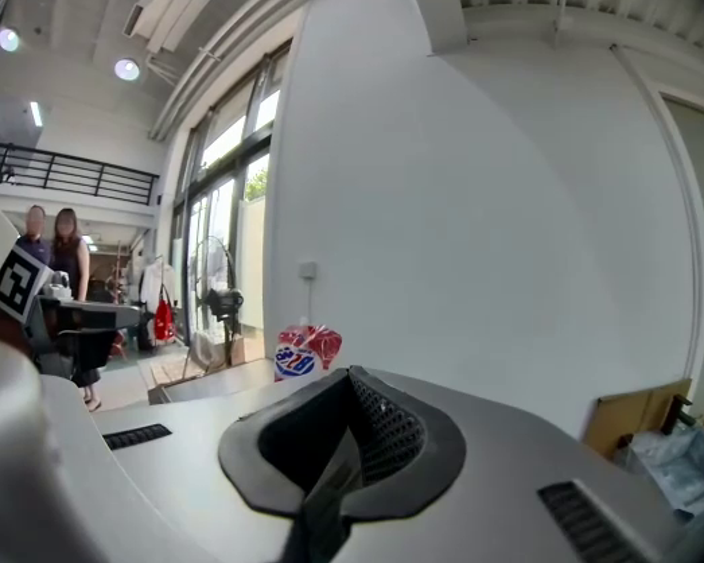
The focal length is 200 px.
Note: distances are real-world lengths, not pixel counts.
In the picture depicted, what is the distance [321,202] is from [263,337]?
0.920 meters

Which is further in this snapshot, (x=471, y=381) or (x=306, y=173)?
(x=306, y=173)

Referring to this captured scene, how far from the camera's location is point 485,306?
2.208ft

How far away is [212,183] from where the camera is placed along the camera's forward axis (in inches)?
91.96

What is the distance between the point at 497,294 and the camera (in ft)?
2.135

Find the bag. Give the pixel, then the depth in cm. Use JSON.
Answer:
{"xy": [308, 348], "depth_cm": 49.0}

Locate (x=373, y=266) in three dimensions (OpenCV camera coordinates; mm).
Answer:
(95, -67, 885)

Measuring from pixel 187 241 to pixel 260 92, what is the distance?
2.534 meters

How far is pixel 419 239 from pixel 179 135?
18.227 feet

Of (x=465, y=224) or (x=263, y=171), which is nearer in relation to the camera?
(x=465, y=224)

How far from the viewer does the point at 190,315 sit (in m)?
2.759

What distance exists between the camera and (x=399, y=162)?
81.0 cm

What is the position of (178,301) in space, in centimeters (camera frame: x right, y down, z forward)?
(-300.2, 37.7, 288.6)

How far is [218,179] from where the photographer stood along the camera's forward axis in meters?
2.241

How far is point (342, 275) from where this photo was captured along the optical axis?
962 millimetres

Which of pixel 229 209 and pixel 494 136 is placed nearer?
pixel 494 136

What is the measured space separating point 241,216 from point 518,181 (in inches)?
88.83

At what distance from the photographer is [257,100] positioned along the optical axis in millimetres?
1888
